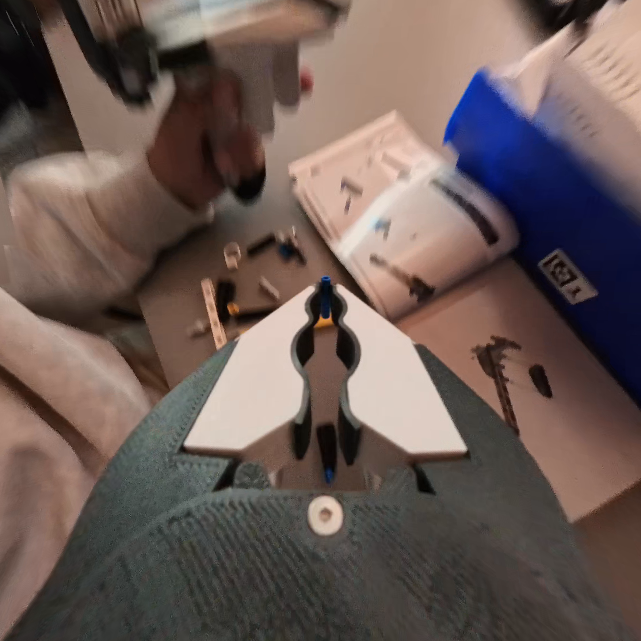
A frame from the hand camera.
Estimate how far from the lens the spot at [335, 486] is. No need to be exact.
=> 23 cm
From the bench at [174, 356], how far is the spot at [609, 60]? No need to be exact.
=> 35 cm
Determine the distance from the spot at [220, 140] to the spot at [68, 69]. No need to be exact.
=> 37 cm
